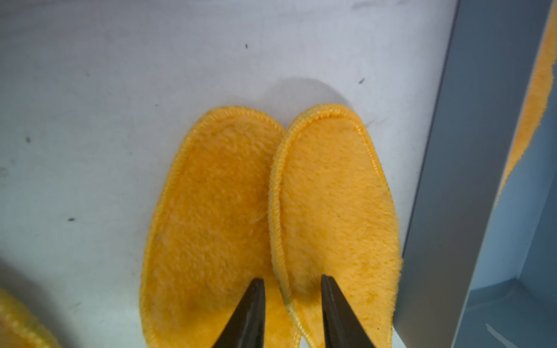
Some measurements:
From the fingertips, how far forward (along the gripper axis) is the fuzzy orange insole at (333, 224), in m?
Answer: 0.018 m
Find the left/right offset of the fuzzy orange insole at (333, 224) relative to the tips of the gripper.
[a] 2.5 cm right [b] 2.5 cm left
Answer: a
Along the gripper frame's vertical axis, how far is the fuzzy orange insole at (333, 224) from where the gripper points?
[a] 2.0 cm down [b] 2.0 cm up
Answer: b
